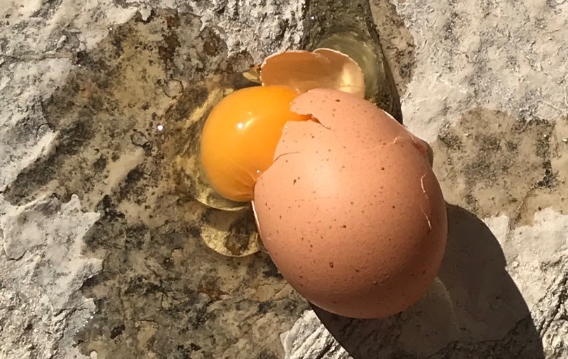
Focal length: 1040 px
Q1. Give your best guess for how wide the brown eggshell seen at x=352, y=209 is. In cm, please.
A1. Probably around 3.9 cm.

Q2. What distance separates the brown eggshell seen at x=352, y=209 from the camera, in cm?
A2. Estimated at 21.7 cm.

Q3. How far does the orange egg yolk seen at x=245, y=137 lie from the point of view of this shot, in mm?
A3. Close to 238 mm.

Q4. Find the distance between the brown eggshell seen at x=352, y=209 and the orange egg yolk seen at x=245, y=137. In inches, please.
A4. Close to 1.4 in.

